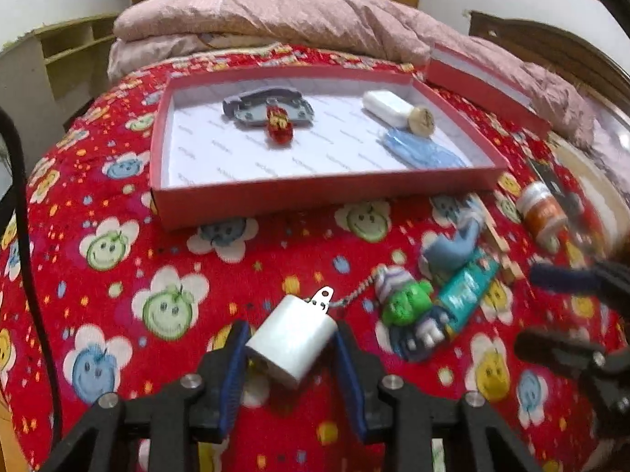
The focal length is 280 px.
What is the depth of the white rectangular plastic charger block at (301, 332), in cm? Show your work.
Real size ≈ 2.5 cm
Edges: (274, 309), (322, 350)
Size in the image = √((322 - 274)² + (350 - 309)²) = 63 px
Distance from the camera = focal length × real size / size in the image = 280 × 2.5 / 63 = 11.1 cm
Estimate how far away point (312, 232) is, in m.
0.160
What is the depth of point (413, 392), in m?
0.070
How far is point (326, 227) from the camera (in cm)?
16.2
